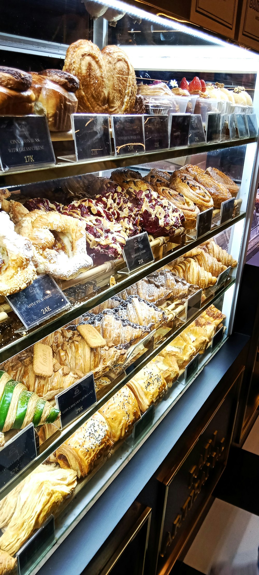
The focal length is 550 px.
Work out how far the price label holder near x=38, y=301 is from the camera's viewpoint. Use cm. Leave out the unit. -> 81.5
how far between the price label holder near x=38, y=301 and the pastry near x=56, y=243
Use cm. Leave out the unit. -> 15.4
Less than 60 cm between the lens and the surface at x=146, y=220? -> no
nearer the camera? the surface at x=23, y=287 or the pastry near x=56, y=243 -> surface at x=23, y=287
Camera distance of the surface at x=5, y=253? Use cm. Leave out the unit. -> 80.3
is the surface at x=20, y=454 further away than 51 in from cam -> no
